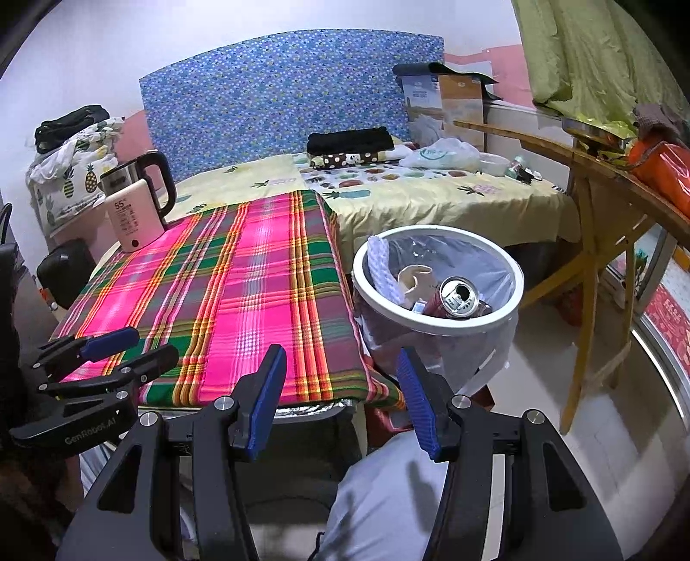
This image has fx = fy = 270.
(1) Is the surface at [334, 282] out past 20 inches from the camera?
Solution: Nope.
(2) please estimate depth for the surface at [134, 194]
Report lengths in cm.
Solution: About 44.8 centimeters.
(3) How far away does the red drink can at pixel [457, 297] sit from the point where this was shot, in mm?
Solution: About 257 millimeters.
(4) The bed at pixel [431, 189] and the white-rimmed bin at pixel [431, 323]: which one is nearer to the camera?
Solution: The white-rimmed bin.
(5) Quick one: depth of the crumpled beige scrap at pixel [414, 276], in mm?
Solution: About 359 millimeters.
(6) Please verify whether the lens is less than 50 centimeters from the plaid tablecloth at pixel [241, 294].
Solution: Yep.
